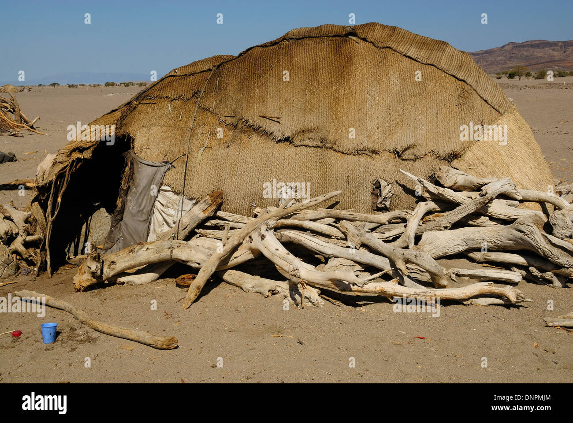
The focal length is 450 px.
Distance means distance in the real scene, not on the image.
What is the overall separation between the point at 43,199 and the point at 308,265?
4303 millimetres

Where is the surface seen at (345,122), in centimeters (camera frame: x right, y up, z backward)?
(89, 135, -678)

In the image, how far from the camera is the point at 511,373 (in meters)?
4.38

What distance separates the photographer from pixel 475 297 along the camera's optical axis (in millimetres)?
5711

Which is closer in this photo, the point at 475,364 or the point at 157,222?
the point at 475,364

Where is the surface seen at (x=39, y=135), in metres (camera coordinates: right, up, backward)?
(-10.11, 3.14, -18.44)

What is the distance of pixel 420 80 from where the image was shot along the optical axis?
6.93m

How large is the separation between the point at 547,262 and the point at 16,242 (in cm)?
787

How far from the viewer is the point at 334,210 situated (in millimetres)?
6445

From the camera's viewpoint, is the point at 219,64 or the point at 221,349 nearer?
the point at 221,349

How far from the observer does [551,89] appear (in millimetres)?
27453

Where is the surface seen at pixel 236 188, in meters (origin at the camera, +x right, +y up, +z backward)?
(-0.76, 0.35, -6.84)

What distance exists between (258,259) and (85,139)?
11.2 ft

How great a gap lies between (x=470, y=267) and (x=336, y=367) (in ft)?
9.65

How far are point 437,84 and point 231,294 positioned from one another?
4.44 m

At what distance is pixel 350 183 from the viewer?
6.70 metres

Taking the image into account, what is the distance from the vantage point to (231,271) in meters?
6.44

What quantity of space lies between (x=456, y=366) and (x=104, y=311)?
433cm

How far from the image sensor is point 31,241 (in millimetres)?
7086

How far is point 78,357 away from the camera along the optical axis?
4.86 meters
